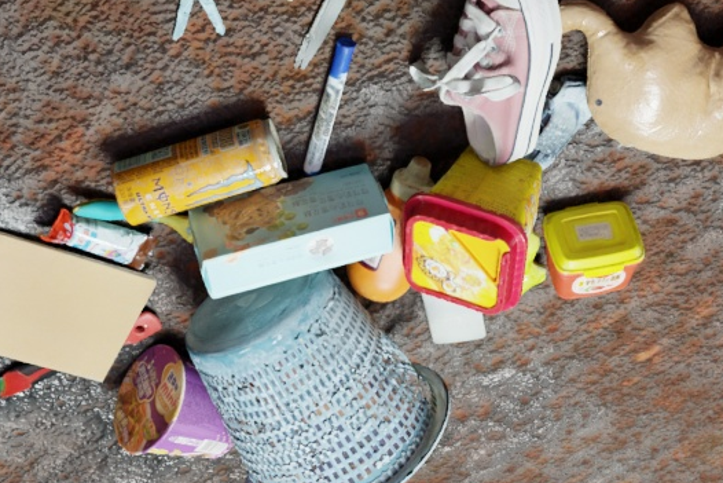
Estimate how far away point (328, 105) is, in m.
1.102
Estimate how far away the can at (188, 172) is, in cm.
110.2
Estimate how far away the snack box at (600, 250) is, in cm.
125.9
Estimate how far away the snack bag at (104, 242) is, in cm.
115.4
